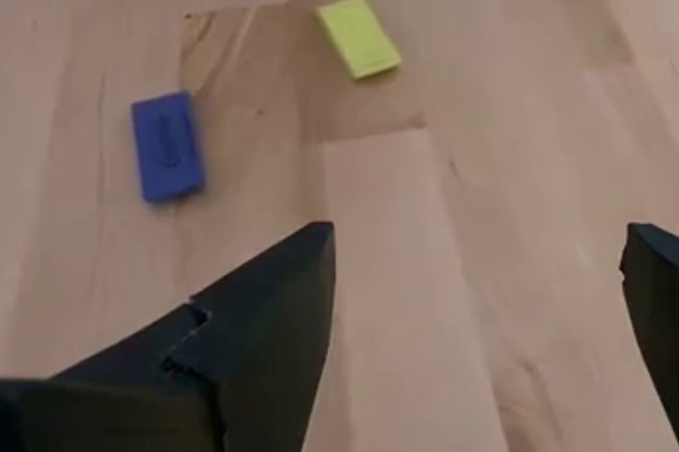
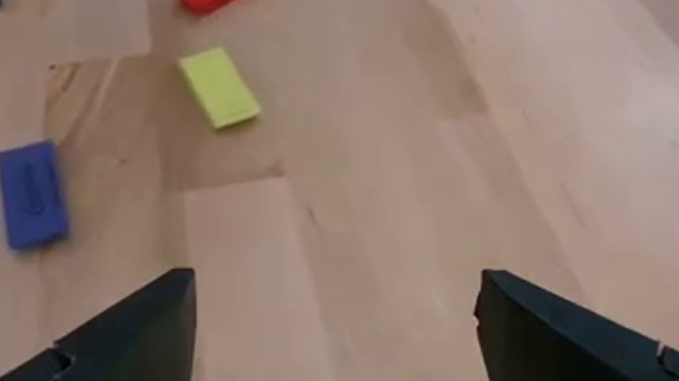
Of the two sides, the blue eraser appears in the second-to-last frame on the left.
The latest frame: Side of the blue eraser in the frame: left.
